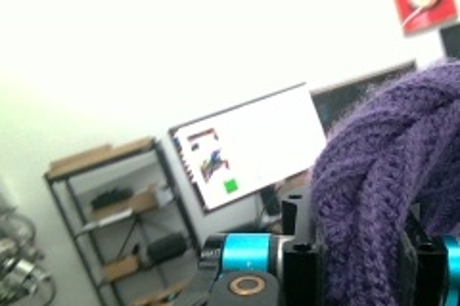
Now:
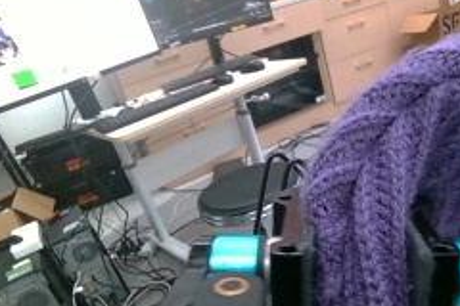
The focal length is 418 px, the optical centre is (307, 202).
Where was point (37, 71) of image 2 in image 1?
[239, 180]
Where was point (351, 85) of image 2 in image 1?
out of view
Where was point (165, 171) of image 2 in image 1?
hidden
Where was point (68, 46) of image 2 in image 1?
[263, 159]
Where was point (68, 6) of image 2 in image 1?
[266, 128]
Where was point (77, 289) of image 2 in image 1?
out of view
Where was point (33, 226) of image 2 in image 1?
out of view
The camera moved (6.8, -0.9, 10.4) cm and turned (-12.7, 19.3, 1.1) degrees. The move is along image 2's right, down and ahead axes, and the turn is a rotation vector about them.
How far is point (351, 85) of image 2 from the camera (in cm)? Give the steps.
Same point in image 1: out of view, so can't triangulate
Estimated depth: about 296.9 cm
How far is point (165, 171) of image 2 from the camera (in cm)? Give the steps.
Same point in image 1: hidden, so can't triangulate
Estimated depth: about 182.6 cm
